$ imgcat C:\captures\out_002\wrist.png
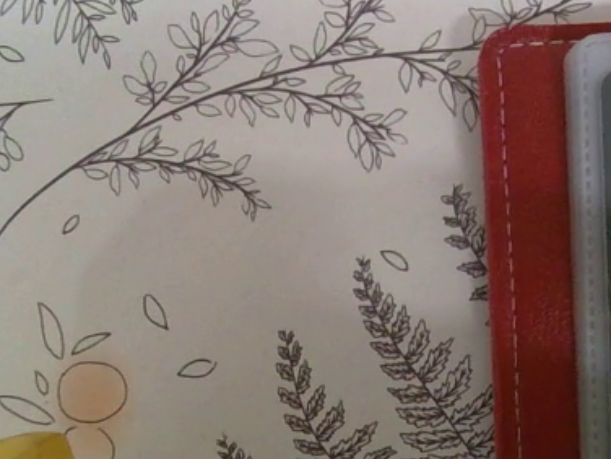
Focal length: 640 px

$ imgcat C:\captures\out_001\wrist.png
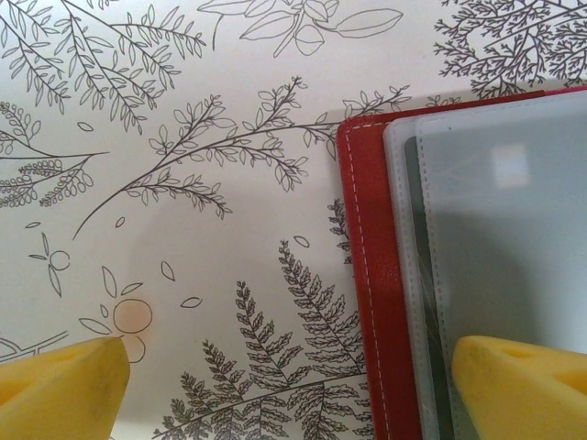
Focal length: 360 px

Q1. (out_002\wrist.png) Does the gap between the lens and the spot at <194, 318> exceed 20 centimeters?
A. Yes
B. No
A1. B

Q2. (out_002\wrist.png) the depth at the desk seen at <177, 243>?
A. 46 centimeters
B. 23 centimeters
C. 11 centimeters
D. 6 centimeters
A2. C

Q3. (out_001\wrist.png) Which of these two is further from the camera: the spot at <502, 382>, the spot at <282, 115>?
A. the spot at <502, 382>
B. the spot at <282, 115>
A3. B

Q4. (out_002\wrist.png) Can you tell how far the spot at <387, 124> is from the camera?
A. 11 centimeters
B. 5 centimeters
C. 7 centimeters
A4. A

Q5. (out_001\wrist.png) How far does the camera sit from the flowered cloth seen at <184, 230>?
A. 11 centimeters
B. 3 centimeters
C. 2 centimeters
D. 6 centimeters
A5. A

